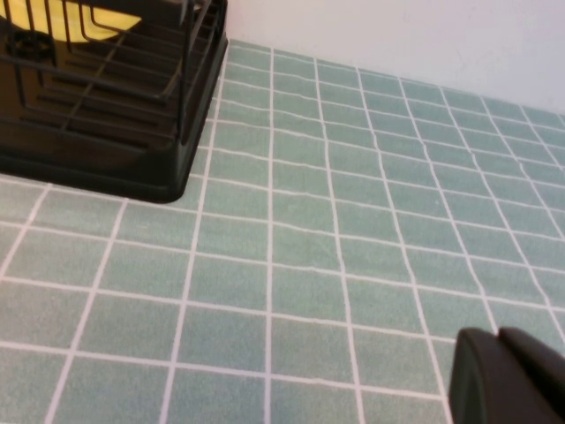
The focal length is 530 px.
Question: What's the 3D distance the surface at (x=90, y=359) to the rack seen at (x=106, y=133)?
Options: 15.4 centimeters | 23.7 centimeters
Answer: 15.4 centimeters

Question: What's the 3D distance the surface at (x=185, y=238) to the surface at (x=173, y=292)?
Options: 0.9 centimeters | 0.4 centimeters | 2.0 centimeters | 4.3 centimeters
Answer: 4.3 centimeters

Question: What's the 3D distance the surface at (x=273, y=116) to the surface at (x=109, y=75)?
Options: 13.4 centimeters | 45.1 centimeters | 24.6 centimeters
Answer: 13.4 centimeters

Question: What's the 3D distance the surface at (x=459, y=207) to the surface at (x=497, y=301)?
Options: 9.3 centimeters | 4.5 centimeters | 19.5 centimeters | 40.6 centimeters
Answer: 9.3 centimeters

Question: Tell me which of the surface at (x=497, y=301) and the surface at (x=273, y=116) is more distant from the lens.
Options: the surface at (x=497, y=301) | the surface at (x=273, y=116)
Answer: the surface at (x=273, y=116)

